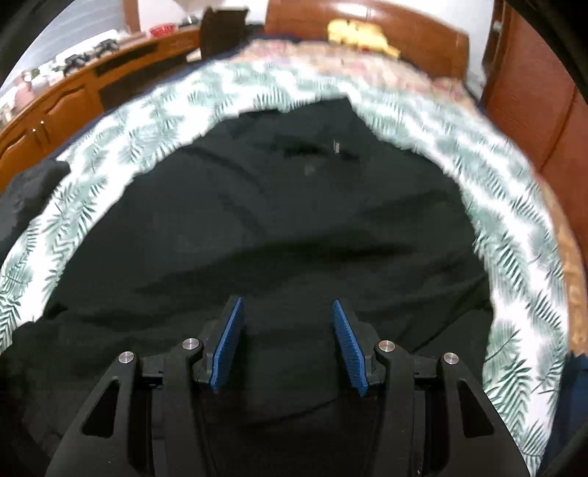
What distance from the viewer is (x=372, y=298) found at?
0.175 metres

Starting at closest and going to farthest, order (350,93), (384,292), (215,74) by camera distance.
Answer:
(384,292), (350,93), (215,74)

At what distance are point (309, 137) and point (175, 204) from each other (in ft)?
0.670

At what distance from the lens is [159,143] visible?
32.3 centimetres

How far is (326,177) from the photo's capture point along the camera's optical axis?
0.265 m

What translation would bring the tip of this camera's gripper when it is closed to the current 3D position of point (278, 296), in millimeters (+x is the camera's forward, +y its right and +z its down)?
(49, -9, 6)

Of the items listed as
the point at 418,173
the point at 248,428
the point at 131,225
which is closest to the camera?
the point at 248,428

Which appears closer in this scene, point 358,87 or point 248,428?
point 248,428

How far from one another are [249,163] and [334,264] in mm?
165

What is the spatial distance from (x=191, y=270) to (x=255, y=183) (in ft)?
0.403

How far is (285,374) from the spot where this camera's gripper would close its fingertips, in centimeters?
5.5

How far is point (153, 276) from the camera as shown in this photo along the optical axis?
178mm

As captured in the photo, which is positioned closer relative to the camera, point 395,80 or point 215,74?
point 215,74

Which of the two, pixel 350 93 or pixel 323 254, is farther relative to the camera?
pixel 350 93

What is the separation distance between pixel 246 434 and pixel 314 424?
4.4cm

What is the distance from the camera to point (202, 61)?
0.802 meters

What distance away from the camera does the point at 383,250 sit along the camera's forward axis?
7.46 inches

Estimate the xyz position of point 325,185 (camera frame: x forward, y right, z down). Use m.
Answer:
(0.258, 0.044, -0.069)

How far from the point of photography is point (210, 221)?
21.7cm

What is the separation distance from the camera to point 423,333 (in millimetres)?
153

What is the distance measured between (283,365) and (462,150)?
20.34 inches

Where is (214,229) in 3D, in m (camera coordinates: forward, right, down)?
(0.212, -0.072, -0.014)

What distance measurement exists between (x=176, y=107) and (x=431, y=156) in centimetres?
55.8

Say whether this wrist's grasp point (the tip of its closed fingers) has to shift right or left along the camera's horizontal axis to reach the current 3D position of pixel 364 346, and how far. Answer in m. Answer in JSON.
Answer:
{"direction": "right", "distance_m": 0.029}

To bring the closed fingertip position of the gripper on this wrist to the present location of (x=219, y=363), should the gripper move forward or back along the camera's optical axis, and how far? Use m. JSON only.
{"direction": "back", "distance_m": 0.057}

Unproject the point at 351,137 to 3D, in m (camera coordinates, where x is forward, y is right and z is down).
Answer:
(0.308, 0.096, -0.161)

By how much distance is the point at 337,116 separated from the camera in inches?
13.00
